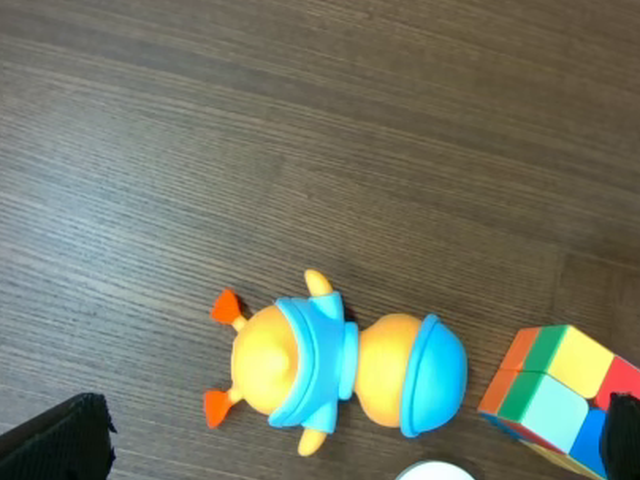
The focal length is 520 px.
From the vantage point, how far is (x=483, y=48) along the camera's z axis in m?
0.307

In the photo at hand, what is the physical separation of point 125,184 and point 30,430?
210 millimetres

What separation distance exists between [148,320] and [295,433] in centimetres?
9.0

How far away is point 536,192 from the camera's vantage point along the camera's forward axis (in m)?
0.287

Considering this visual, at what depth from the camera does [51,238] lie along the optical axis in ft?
0.870

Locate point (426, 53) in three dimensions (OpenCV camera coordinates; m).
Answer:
(0.064, -0.112, 0.303)

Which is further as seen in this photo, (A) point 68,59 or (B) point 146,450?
(A) point 68,59

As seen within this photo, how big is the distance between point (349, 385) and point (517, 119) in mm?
185

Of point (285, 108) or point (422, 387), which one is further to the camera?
point (285, 108)

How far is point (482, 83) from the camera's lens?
0.987 ft

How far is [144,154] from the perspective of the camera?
279mm

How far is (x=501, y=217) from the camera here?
0.925ft

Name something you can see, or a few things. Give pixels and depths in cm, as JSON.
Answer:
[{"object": "colour cube", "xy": [567, 400], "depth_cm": 21.1}]

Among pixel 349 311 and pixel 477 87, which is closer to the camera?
pixel 349 311

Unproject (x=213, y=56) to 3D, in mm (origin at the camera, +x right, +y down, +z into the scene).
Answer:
(-60, -104, 294)

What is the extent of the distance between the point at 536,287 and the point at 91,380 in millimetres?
231

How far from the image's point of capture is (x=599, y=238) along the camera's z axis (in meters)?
0.283

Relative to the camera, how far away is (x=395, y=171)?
11.20 inches
